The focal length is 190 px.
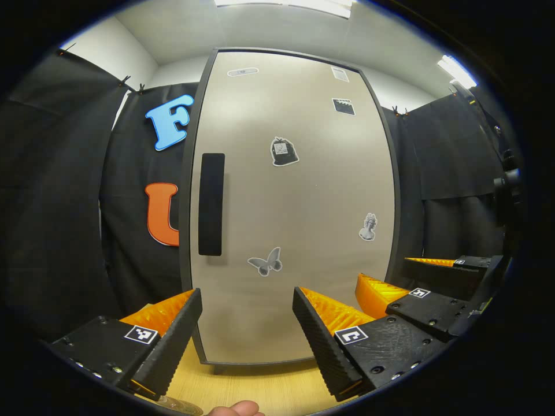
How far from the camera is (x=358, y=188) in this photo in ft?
0.907

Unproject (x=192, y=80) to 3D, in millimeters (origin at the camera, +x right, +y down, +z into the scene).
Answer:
(-455, -856, 748)

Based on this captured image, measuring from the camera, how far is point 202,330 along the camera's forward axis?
233mm

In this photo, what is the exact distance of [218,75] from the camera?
25.1cm

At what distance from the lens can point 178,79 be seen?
72.9cm

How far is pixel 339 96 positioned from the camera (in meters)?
0.282

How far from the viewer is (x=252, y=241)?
24.7 cm

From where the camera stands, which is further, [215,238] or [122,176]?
[122,176]

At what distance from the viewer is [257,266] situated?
24.8 cm

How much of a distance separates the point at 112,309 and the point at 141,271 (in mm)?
318

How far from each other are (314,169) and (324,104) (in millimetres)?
146

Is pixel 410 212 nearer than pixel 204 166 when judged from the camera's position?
No

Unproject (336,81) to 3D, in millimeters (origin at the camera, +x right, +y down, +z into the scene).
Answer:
(135, -296, 286)

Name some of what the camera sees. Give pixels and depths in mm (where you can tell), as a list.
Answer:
- cabinet door (289, 208): 256 mm
- wooden table (255, 387)

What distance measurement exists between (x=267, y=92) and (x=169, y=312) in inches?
13.93

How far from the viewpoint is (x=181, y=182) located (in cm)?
23.6

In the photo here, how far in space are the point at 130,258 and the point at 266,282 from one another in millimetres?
753

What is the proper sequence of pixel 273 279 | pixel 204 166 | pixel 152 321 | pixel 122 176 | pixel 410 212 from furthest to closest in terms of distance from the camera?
pixel 410 212 → pixel 122 176 → pixel 273 279 → pixel 204 166 → pixel 152 321
